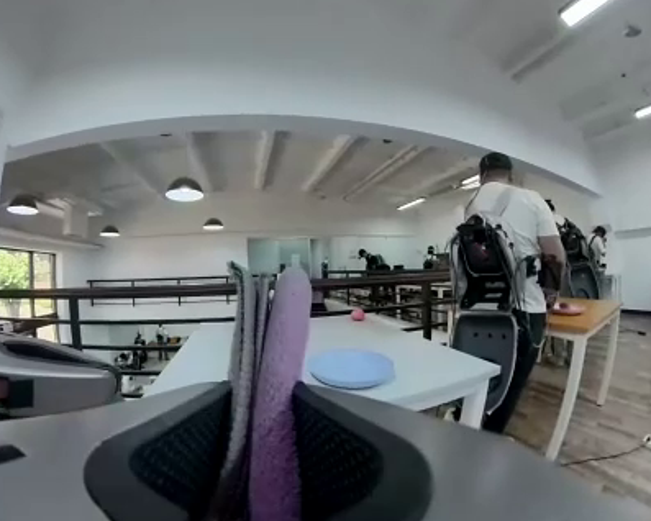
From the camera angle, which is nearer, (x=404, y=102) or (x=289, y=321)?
(x=289, y=321)

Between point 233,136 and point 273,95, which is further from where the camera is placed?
point 233,136

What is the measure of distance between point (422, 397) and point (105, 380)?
26.39 inches

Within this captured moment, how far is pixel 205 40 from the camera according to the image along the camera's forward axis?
1.38 meters

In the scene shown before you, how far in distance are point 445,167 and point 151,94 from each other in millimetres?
5827

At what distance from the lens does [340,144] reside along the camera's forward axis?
15.585 feet

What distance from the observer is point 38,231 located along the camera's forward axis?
311.0cm

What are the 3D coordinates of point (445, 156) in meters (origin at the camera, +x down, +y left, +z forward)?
(-2.141, -2.561, 4.981)

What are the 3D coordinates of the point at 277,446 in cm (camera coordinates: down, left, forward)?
(7.7, 1.6, 8.6)

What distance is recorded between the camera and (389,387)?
23.87 inches

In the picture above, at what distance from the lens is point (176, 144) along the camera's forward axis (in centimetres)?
386.1

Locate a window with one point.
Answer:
(23, 277)

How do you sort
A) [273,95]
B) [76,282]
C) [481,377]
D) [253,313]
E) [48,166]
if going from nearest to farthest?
[253,313] < [481,377] < [273,95] < [48,166] < [76,282]

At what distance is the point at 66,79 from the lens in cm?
99.3

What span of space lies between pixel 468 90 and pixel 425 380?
284.7cm

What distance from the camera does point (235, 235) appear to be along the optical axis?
20.433ft

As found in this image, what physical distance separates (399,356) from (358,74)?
6.669ft

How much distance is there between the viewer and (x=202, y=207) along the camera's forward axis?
5907 millimetres
